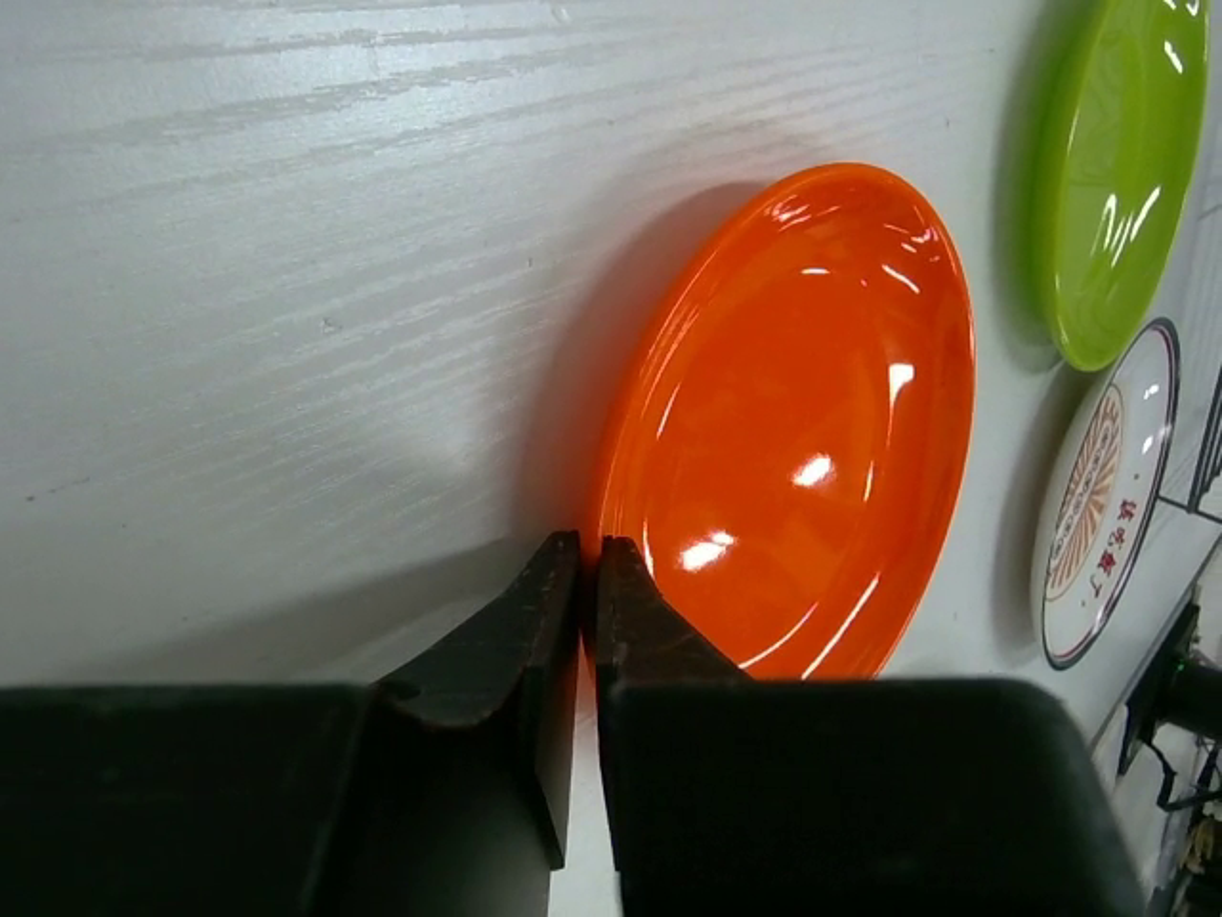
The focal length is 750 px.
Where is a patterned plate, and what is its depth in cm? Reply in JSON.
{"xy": [1114, 453], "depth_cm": 39.3}
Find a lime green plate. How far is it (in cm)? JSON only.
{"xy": [1121, 128], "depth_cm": 29.3}
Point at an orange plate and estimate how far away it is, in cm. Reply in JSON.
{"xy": [791, 425], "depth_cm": 18.7}
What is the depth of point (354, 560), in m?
0.121
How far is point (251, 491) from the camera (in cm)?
10.8
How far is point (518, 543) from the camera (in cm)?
14.3
